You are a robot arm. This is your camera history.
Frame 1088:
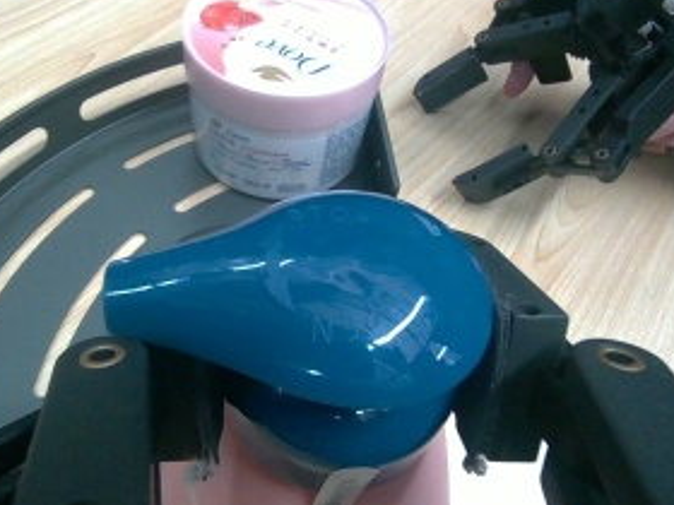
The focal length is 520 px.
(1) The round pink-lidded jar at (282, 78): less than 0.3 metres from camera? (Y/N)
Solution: Y.
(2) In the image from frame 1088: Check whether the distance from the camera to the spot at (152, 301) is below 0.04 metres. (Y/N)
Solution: N.
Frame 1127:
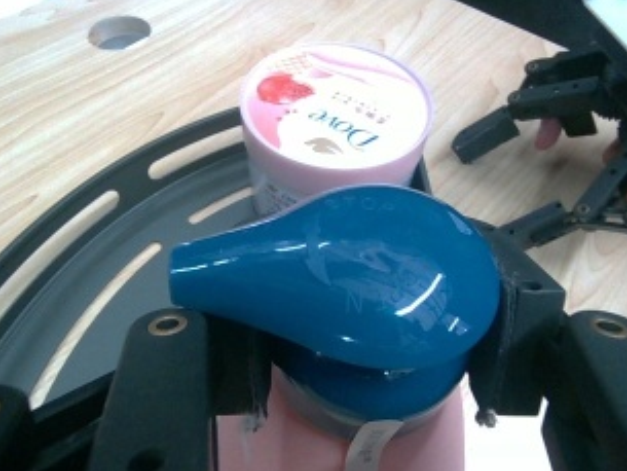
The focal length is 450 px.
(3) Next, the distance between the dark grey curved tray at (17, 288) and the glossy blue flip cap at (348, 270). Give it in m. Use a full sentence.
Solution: Taking depth into account, the dark grey curved tray at (17, 288) and the glossy blue flip cap at (348, 270) are 0.217 metres apart.
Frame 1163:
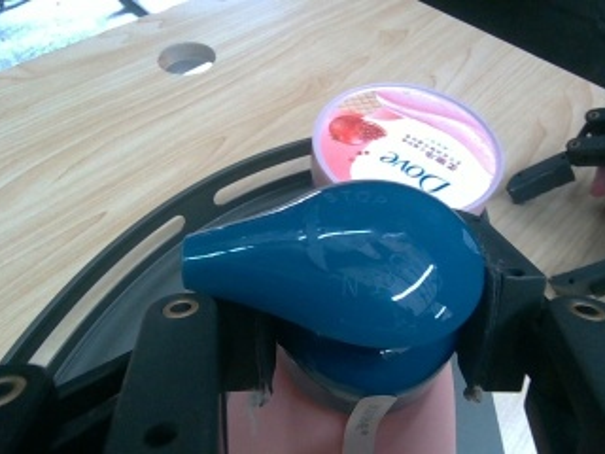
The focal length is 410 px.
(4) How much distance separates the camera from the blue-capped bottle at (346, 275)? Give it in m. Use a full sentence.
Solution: The distance between the camera and the blue-capped bottle at (346, 275) comes out to 0.068 metres.
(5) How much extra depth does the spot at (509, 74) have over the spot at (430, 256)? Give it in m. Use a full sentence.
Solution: The spot at (509, 74) sits deeper in the scene than the spot at (430, 256), by 0.297 metres.
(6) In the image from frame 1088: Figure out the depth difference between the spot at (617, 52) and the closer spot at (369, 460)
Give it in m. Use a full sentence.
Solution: The spot at (617, 52) sits deeper in the scene than the spot at (369, 460), by 0.179 metres.
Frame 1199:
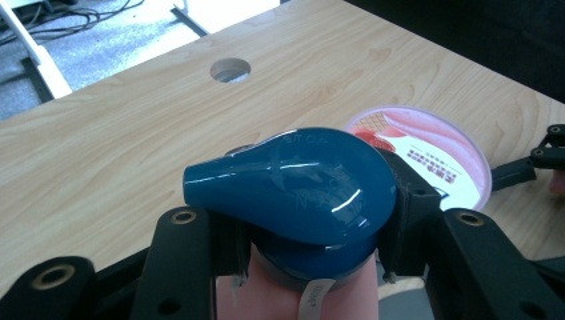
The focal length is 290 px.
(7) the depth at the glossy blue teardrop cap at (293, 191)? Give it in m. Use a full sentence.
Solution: Along the camera's viewing axis, the glossy blue teardrop cap at (293, 191) is 0.069 metres out.
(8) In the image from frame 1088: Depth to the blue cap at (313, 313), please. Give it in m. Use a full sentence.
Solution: Relative to the camera, the blue cap at (313, 313) sits at a depth of 0.070 metres.
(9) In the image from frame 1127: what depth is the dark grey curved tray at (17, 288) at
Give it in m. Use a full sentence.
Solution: The camera sees the dark grey curved tray at (17, 288) at a depth of 0.223 metres.
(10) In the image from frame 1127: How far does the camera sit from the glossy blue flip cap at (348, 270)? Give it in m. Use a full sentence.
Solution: The glossy blue flip cap at (348, 270) sits 0.071 metres from the camera.
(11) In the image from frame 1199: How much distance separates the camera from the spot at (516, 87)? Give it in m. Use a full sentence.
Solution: Seen from the camera, the spot at (516, 87) lies at a depth of 0.347 metres.
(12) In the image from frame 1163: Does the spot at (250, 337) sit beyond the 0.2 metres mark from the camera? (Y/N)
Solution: N.
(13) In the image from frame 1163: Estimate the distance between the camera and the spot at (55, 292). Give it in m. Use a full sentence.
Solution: The estimated depth of the spot at (55, 292) from the camera is 0.232 metres.
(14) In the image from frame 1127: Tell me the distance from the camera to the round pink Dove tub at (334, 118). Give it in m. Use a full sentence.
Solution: Measured from the camera, the round pink Dove tub at (334, 118) is 0.214 metres away.
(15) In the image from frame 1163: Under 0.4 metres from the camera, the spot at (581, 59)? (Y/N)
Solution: N.
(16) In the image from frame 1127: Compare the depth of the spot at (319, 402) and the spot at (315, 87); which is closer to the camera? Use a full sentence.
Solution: The nearer to the camera, of the spot at (319, 402) and the spot at (315, 87), is the spot at (319, 402).
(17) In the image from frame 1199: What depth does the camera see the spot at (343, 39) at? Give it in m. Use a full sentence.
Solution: The spot at (343, 39) is at a depth of 0.400 metres.
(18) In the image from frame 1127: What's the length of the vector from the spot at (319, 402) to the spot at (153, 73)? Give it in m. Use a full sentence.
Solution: The distance of the spot at (319, 402) from the spot at (153, 73) is about 0.330 metres.
